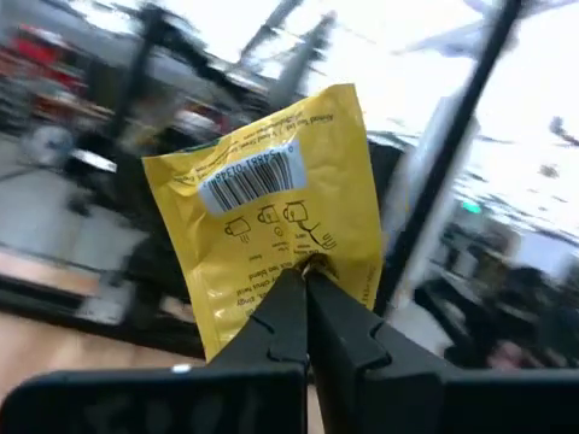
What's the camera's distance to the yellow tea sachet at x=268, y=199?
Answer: 4.2 inches.
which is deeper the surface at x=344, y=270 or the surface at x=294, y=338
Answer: The surface at x=344, y=270.
